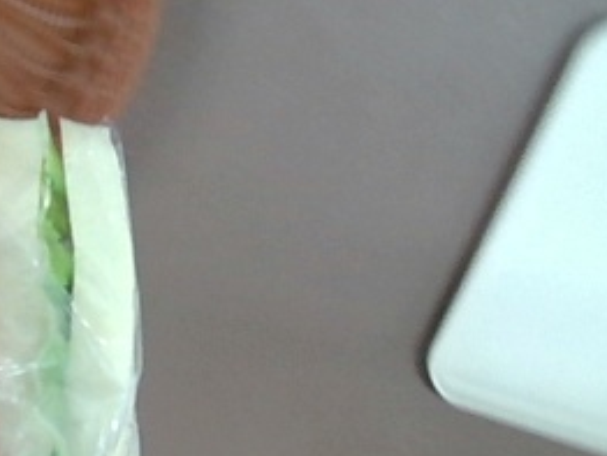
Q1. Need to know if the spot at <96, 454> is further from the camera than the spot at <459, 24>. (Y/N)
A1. N

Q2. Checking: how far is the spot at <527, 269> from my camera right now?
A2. 61.8 centimeters

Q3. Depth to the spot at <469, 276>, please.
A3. 61.3 centimeters

